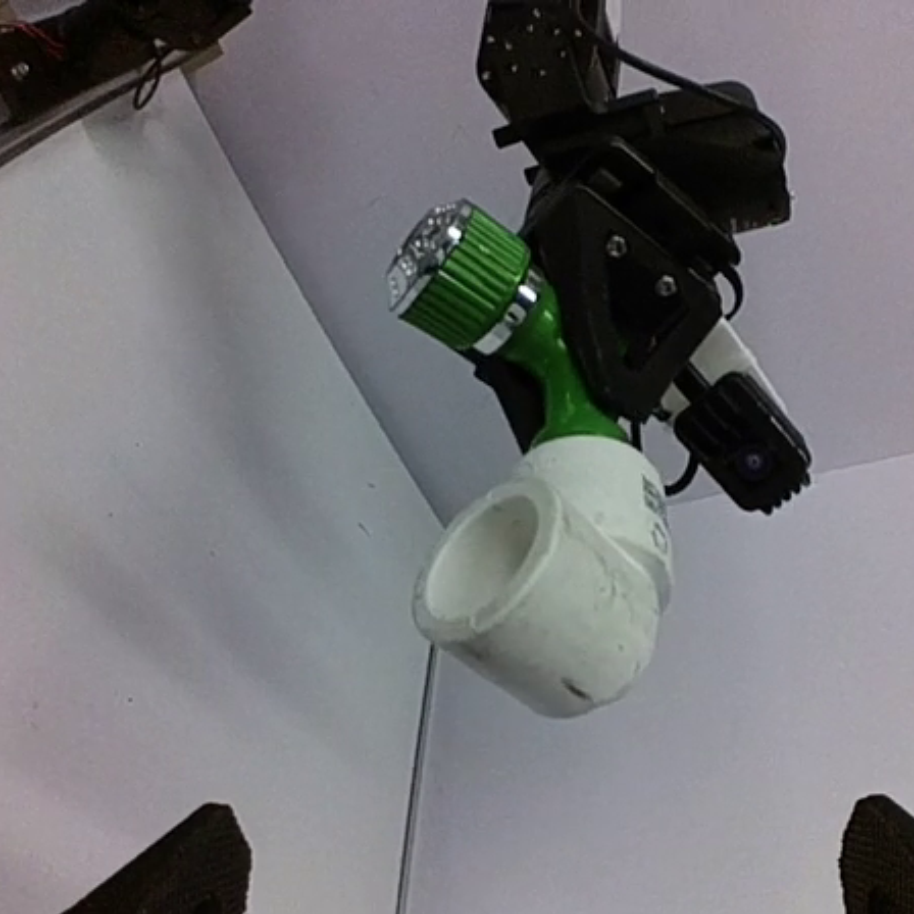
Q1. If you set aside whichever of the white fitting and the green tap is farther from the camera, is the white fitting what remains?
A1. Yes.

Q2. Would an on-camera flash light the round ribbed knob more strongly than the white fitting?
A2. No.

